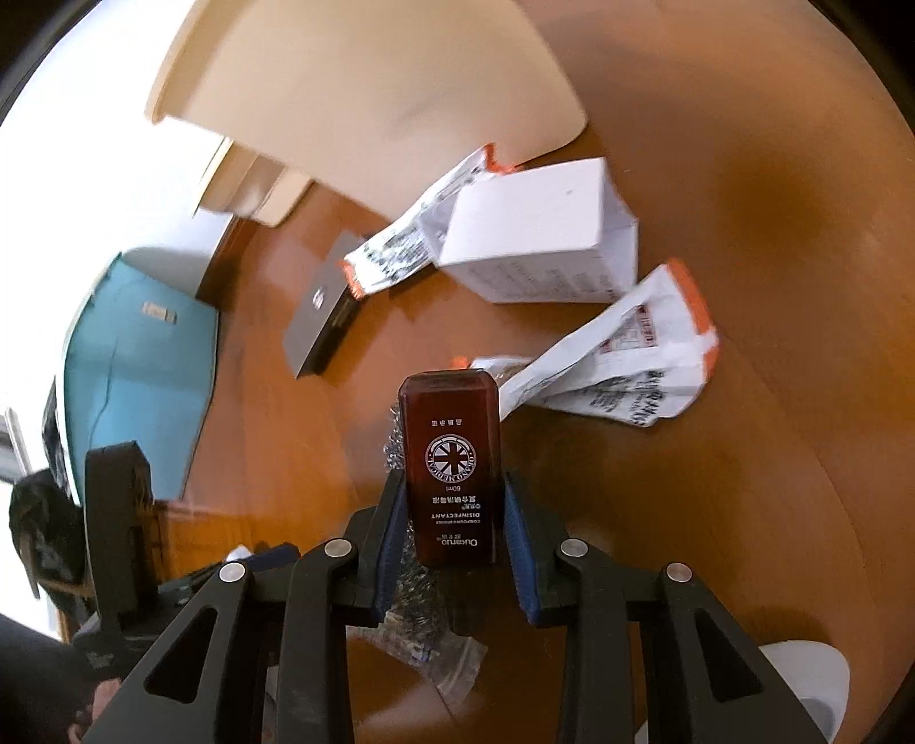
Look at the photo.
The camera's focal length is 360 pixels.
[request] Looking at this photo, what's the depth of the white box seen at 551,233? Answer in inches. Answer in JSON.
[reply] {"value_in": 5.4}
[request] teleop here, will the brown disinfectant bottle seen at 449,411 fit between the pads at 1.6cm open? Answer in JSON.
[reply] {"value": false}
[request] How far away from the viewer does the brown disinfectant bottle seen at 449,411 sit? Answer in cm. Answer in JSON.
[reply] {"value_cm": 10.9}
